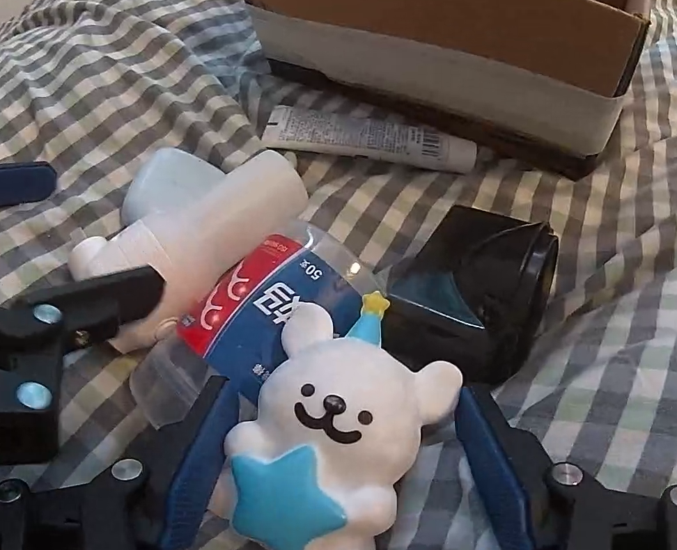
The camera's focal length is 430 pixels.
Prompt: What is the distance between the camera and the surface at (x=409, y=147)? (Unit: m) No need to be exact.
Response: It's about 0.22 metres away.

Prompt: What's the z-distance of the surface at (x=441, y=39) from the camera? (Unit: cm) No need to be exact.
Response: It's 17 centimetres away.

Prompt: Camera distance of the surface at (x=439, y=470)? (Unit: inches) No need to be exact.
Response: Roughly 4 inches.

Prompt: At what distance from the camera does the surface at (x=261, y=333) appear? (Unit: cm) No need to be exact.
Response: Around 13 centimetres.

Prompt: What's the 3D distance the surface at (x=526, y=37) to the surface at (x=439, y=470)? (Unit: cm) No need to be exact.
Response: approx 17 centimetres

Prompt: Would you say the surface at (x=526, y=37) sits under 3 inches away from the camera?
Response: No

